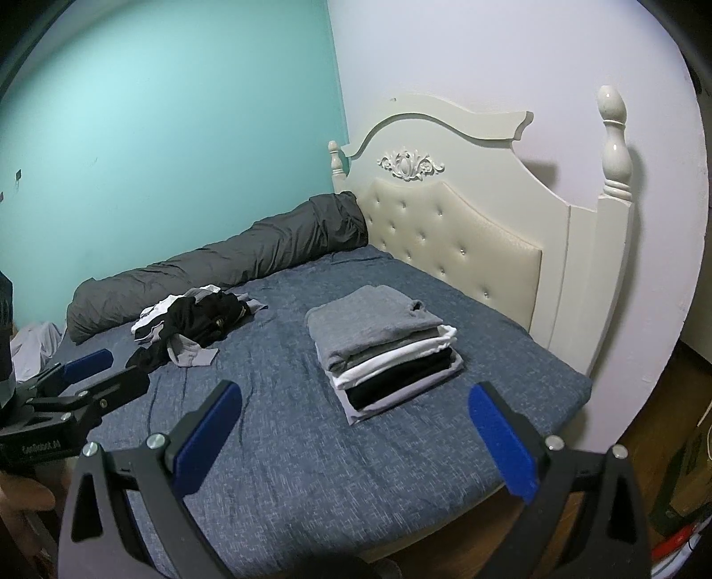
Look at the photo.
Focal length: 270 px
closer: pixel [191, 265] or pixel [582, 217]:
pixel [582, 217]
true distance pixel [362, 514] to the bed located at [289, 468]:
149 millimetres
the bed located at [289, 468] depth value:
395 millimetres
